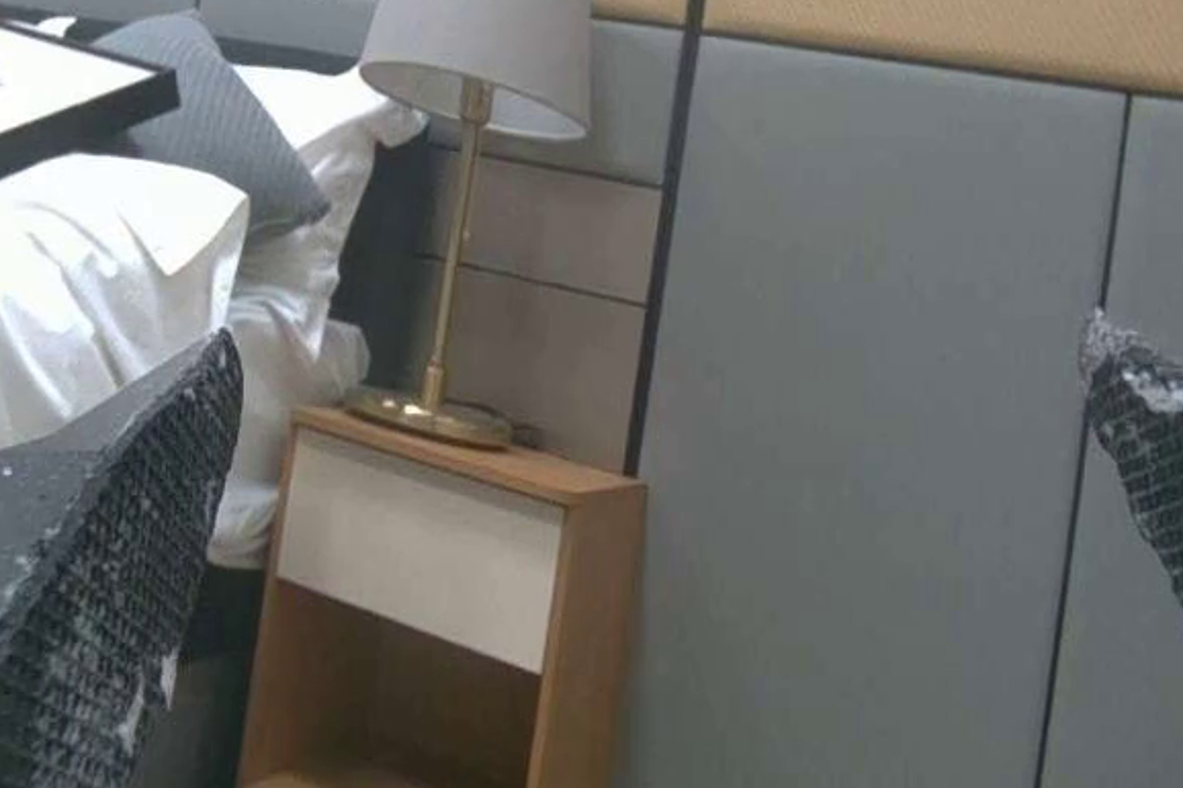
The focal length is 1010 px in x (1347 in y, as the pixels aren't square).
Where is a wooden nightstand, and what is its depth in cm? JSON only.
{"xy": [447, 682], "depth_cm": 146.6}
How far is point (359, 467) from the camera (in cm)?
119.6
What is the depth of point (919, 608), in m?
1.276
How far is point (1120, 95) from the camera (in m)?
1.239
